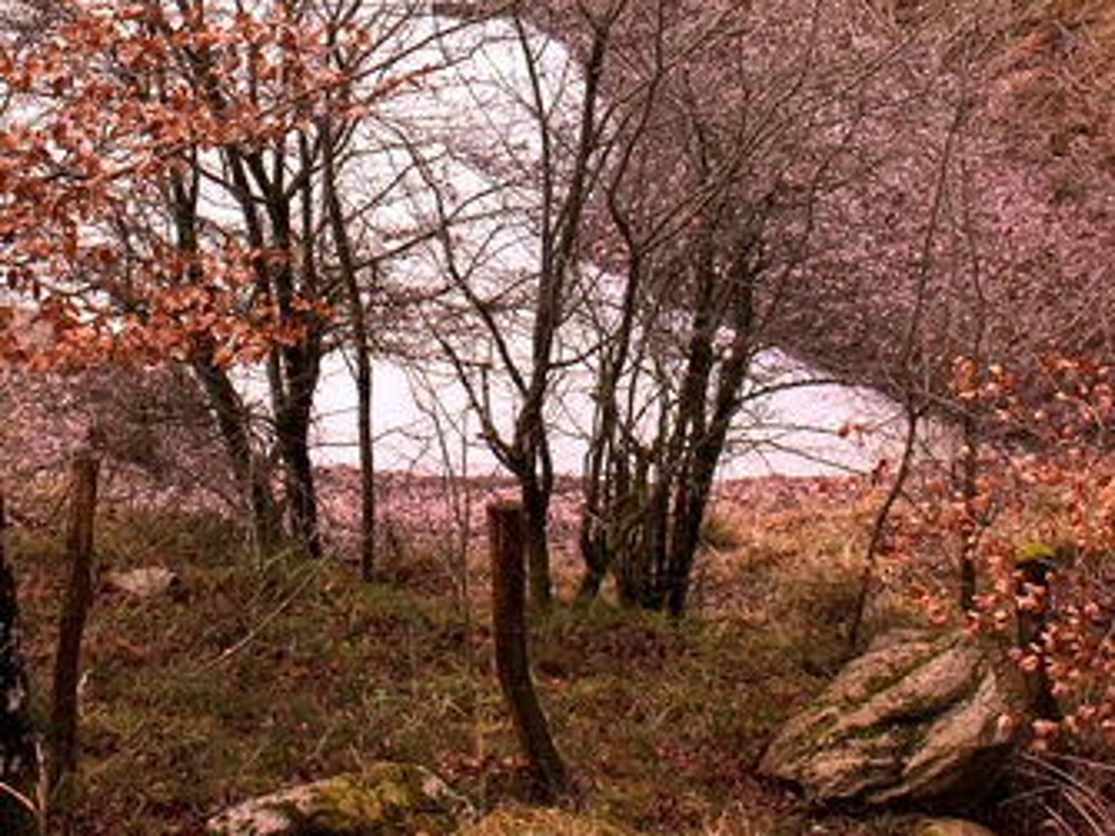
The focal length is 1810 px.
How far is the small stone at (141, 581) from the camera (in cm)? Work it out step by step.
Opposite edges: (107, 586), (176, 580)
Actual size ≈ 32.9 cm
Apparent size = √((176 − 107)² + (586 − 580)²) = 69 px
Distance = focal length × actual size ÷ apparent size = 1810 × 32.9 ÷ 69 = 863.0 cm
